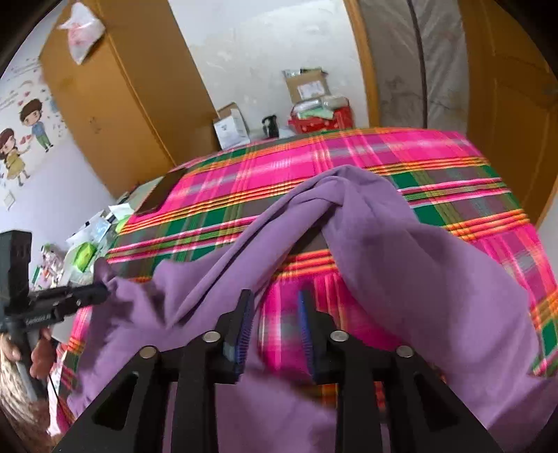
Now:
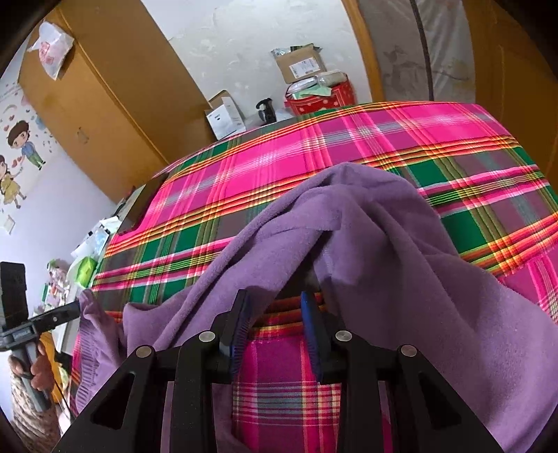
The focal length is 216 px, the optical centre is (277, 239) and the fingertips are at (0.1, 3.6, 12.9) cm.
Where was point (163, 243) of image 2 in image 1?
[190, 220]
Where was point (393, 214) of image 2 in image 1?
[378, 201]
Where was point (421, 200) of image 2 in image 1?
[400, 195]
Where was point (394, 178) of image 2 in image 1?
[382, 179]
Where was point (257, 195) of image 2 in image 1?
[276, 188]
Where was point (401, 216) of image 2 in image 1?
[383, 203]
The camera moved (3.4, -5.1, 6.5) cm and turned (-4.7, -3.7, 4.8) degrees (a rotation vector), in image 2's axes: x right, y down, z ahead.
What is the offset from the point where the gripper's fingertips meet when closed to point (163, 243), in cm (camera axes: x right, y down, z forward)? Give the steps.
Match in image 1: (190, 220)
Lens distortion: too large to triangulate
Depth: about 27.0 cm
Right of the camera: about -15.9 cm
Down from the camera: about 0.5 cm
Offset = (right, down, depth) - fingertips = (-15.9, 0.5, 27.0) - (0.1, 3.6, 12.9) = (-16.0, -3.1, 14.1) cm
Is that point where the fingertips would close? no
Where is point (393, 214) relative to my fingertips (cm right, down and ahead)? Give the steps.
Match in image 1: (378, 201)
Lens distortion: large, but it mostly cancels out here
Without the rotation = (378, 201) rotated by (4.7, 3.7, -4.8) degrees = (393, 171)
Shift in y = 171 - 214 = -43 px
Pixels from centre = 171 - 239 = -68 px
Depth = (focal length * move down - pixels from centre * move ahead) / shift = (216 * (-5.1) - (-68) * 6.5) / (-43) = (-1101.6 - (-442)) / (-43) = -659.6 / (-43) = 15.3 cm
Right of the camera: about 9.2 cm
Down from the camera: about -2.0 cm
Offset = (right, down, depth) - fingertips = (9.2, -2.0, 15.3) - (0.1, 3.6, 12.9) = (9.1, -5.6, 2.4) cm
Is that point where the fingertips would close? no
